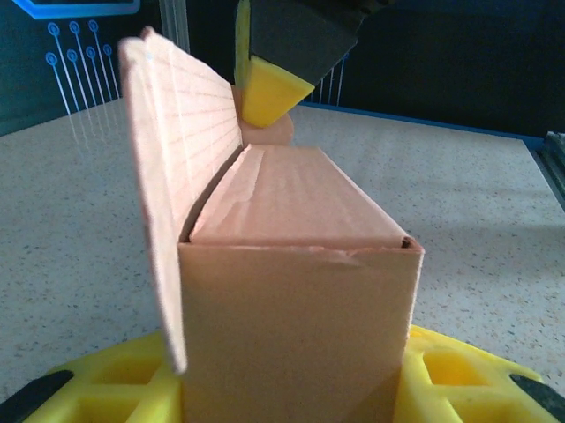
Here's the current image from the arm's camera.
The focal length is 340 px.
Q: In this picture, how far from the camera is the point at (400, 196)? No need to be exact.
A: About 38 cm
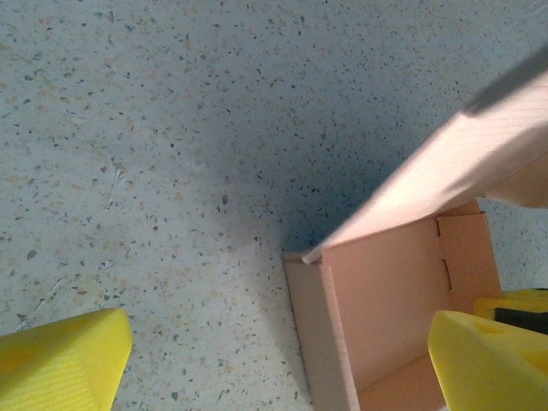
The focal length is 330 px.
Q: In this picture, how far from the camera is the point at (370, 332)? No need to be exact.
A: About 23 cm
